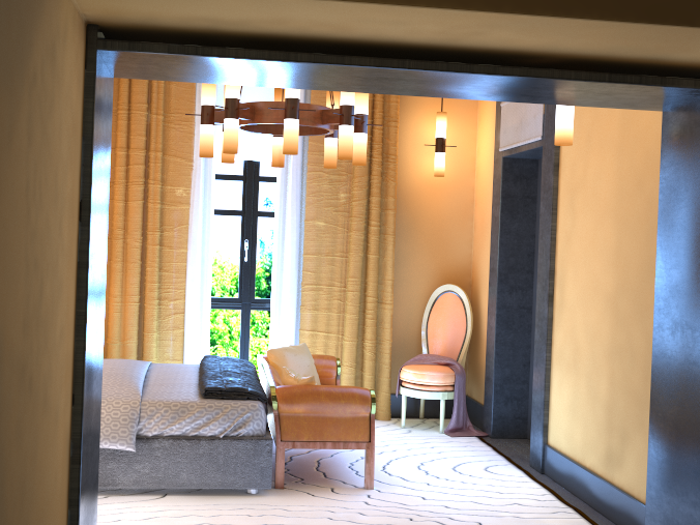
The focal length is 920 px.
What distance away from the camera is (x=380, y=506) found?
509 cm

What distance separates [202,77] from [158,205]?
3646mm

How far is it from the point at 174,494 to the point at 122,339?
2368mm

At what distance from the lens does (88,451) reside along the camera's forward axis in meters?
3.47

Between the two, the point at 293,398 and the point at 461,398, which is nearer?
the point at 293,398

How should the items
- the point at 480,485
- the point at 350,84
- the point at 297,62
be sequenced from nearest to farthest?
1. the point at 297,62
2. the point at 350,84
3. the point at 480,485

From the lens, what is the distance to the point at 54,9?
259 cm

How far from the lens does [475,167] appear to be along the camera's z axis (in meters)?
7.85

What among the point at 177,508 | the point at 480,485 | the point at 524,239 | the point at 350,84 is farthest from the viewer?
the point at 524,239

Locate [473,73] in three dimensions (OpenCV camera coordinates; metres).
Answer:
(0.47, -0.71, 3.46)

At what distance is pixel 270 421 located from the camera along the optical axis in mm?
5787

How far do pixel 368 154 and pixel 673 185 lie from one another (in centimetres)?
368

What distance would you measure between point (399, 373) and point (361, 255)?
39.4 inches

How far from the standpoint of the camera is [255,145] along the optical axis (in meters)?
7.78

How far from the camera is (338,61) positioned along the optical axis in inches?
133

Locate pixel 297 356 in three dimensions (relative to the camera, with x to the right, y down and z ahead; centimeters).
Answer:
(-38, 68, 660)

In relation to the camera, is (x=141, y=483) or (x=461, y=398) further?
(x=461, y=398)

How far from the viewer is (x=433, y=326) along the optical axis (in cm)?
765

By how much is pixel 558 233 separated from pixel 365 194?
6.52 feet

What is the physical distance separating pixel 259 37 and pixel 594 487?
10.9ft

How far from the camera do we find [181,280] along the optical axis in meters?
7.36

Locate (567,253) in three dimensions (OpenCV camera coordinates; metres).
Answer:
(1.37, -0.06, 5.81)
